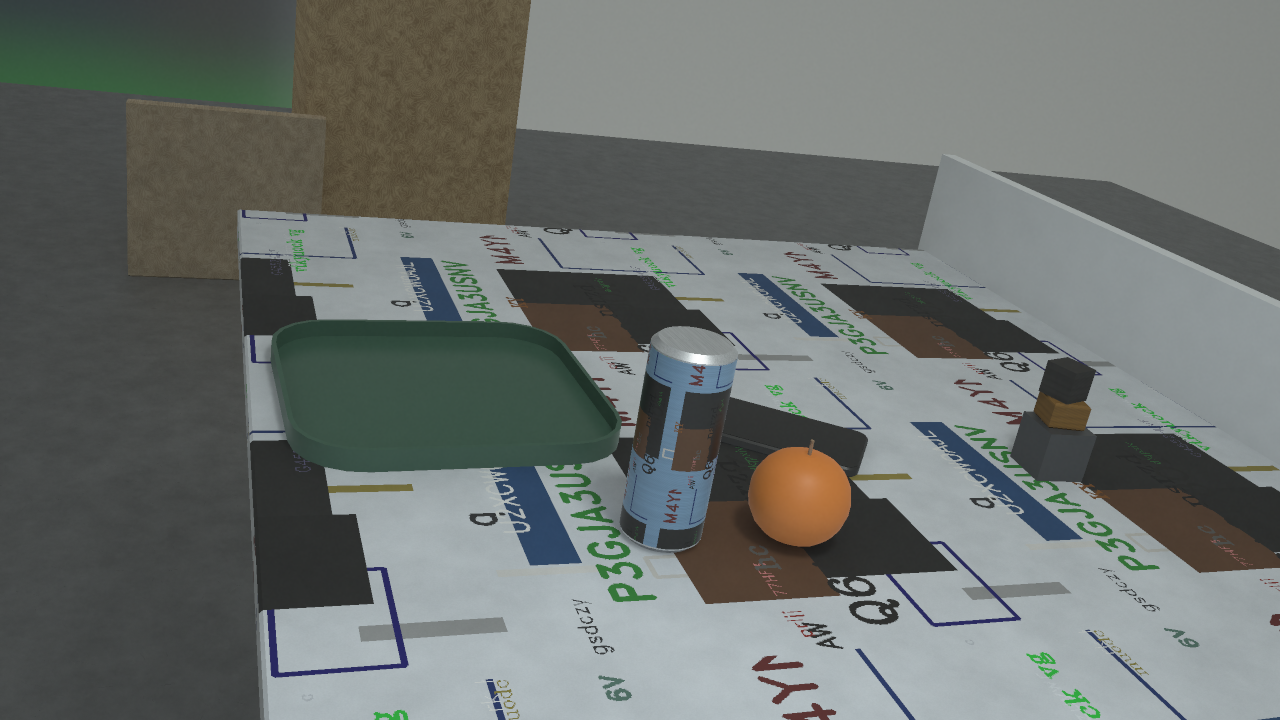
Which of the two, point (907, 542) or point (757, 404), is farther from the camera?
point (757, 404)

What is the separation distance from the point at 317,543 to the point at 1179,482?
687 mm

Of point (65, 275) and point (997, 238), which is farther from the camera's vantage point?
point (65, 275)

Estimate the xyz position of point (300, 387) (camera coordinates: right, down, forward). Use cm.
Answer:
(-24.9, 2.0, 84.3)

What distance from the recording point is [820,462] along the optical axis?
28.74 inches

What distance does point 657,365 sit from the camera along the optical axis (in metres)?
0.675

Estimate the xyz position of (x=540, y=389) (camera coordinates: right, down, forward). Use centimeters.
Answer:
(-7.8, 2.3, 90.7)

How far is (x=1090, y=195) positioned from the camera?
610.2 cm

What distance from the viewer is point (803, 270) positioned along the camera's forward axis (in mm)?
1344

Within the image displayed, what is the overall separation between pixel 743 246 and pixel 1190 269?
501mm

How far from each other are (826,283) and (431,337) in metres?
0.520

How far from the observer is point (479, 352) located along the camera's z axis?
0.957 m

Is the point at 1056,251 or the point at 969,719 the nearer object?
the point at 969,719

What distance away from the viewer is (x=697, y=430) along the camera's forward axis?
681mm

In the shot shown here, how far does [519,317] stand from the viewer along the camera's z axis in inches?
41.56

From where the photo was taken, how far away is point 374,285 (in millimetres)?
1074

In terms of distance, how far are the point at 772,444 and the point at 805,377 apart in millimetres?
175
